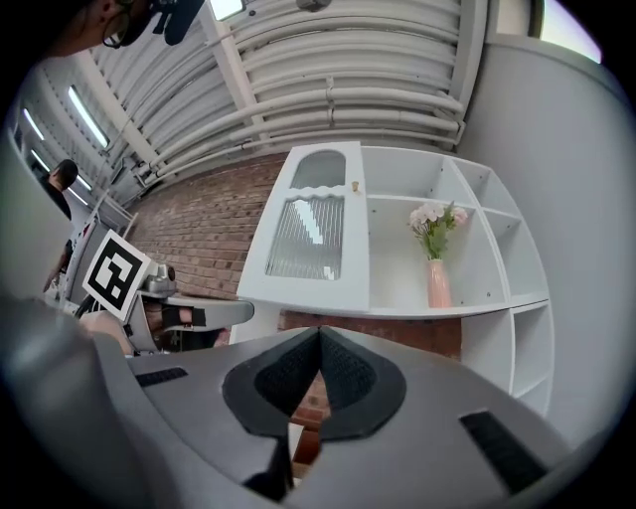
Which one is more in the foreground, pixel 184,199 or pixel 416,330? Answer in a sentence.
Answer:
The closer one is pixel 416,330.
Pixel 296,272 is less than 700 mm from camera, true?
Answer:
Yes
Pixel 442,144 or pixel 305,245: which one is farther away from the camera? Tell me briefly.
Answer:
pixel 442,144
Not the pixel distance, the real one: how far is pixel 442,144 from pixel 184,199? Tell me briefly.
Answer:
Around 2578 mm.
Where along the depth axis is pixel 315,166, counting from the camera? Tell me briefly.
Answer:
Close to 504 mm.
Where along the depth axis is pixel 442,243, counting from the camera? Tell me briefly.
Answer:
Estimated at 317 mm.
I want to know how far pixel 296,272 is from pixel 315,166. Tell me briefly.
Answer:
400 mm or so.
